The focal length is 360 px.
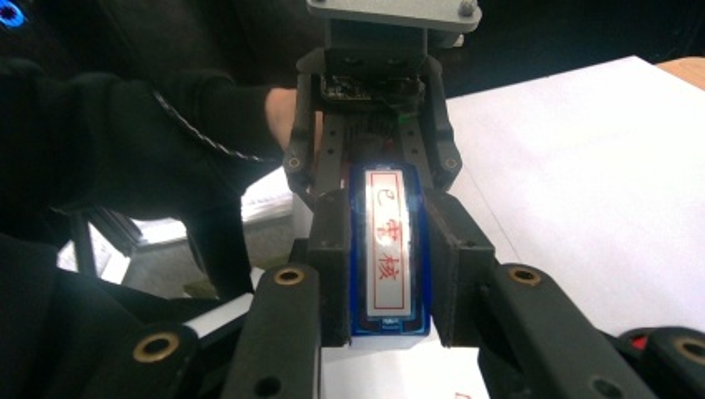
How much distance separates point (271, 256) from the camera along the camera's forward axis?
125.3cm

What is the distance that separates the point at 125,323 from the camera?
0.946 feet

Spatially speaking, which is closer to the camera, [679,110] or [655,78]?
[679,110]

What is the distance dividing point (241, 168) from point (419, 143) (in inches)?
7.38

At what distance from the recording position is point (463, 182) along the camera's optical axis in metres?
0.385

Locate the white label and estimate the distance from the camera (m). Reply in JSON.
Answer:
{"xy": [388, 250], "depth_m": 0.085}

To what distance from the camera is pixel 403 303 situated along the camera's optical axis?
0.084m

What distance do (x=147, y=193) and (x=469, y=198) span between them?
301 millimetres

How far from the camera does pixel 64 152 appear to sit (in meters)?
0.277

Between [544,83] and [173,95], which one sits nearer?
[173,95]

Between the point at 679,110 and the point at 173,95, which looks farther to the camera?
the point at 679,110

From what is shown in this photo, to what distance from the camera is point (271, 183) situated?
1.540 meters

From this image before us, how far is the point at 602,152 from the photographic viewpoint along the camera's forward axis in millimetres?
376

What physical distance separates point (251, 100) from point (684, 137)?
430 mm

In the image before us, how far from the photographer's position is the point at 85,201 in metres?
0.301

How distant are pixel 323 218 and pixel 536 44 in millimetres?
979

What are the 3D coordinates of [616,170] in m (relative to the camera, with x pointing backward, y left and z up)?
(-0.355, -0.263, 0.029)

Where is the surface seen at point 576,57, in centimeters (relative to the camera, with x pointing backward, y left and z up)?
(-90.4, -56.9, 36.1)
